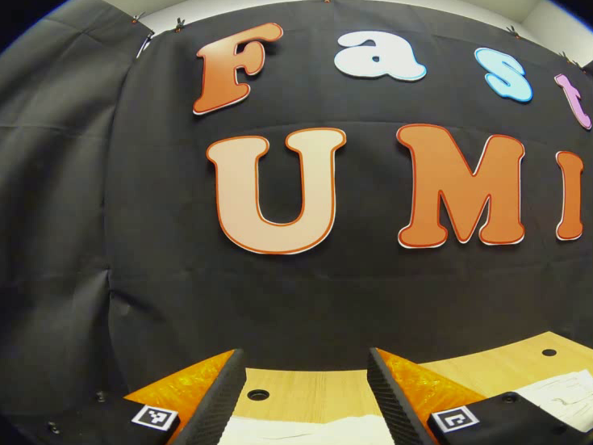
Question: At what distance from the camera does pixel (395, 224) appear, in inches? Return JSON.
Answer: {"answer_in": 21.4}

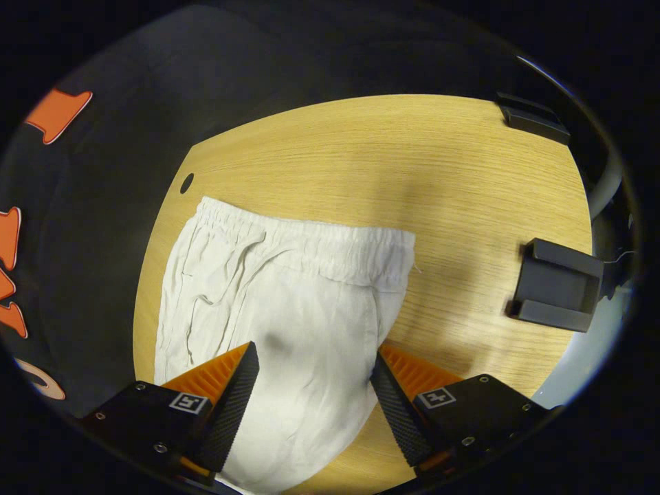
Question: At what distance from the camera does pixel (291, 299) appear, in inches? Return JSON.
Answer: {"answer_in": 7.2}

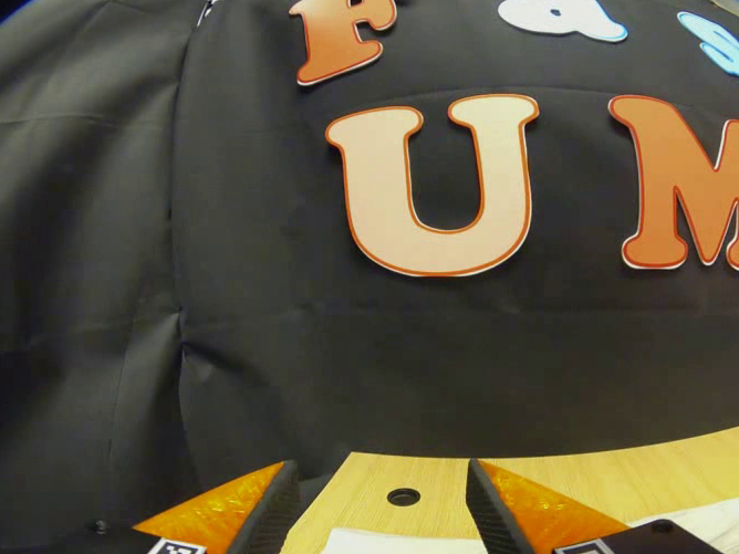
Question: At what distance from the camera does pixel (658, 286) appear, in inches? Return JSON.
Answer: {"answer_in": 16.1}

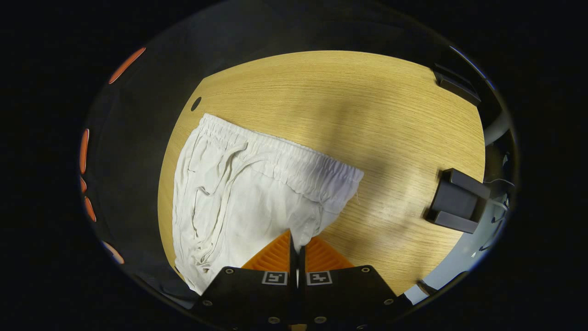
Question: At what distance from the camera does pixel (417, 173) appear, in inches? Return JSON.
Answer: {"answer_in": 4.1}

